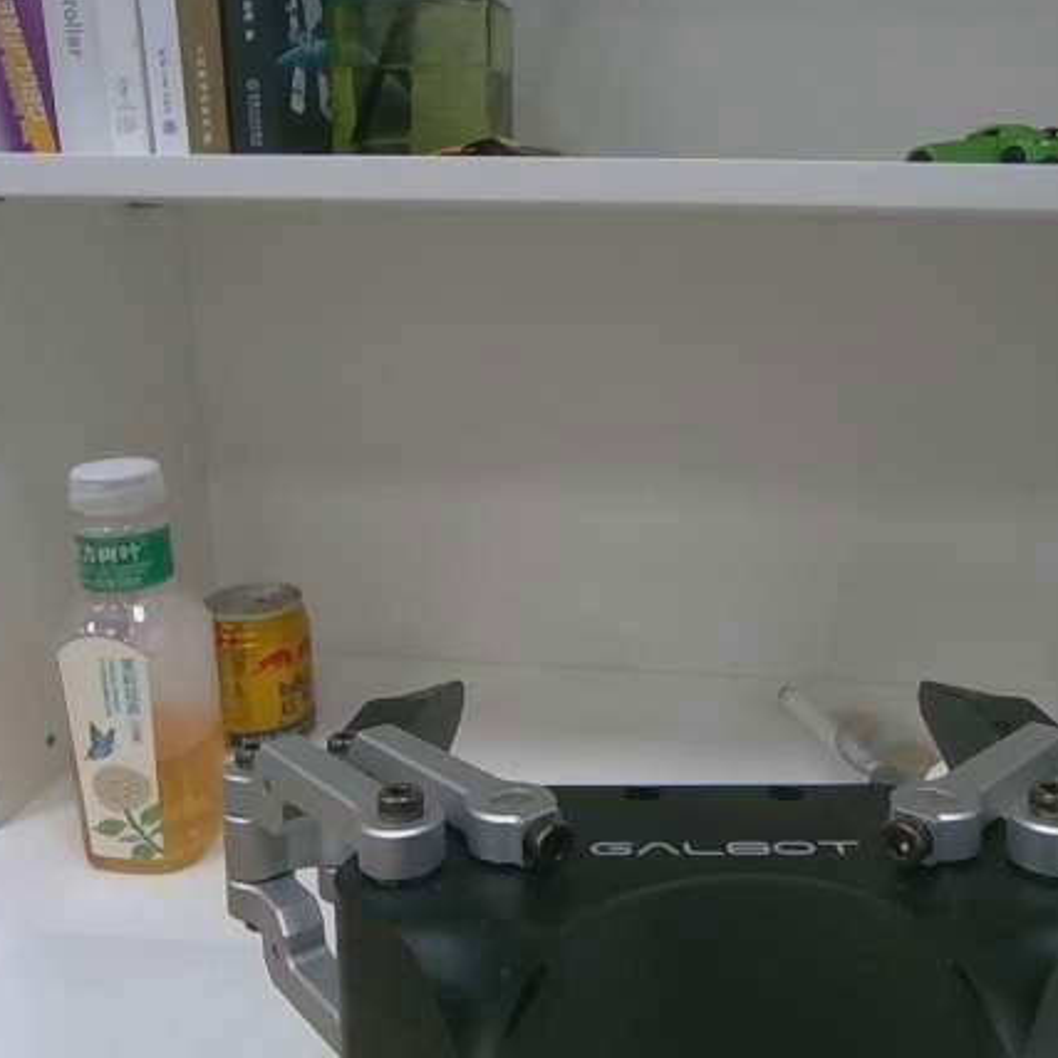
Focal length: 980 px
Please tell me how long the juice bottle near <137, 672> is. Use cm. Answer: 20.7 cm
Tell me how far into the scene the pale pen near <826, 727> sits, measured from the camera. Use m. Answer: 0.620 m
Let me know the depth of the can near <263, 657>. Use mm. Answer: 586 mm
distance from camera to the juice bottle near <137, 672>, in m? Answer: 0.458 m
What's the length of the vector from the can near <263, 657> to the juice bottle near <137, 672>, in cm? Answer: 12.9 cm
